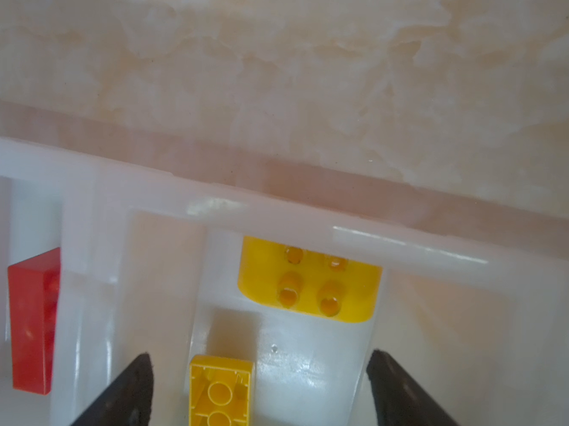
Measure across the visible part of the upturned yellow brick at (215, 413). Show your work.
Physical size ≈ 3.2 cm
Edge pixels: (189, 413), (249, 414)
Size in the image = √((249 − 189)² + (414 − 413)²) = 60 px
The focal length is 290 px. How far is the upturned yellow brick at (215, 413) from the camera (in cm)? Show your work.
Distance from the camera = focal length × physical size ÷ size in the image = 290 × 3.2 ÷ 60 = 15.5 cm
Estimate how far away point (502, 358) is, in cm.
7.3
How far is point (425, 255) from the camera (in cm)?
7.1
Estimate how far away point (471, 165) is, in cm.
13.9
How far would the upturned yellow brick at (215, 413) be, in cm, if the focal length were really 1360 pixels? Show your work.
Distance from the camera = focal length × physical size ÷ size in the image = 1360 × 3.2 ÷ 60 = 72.5 cm
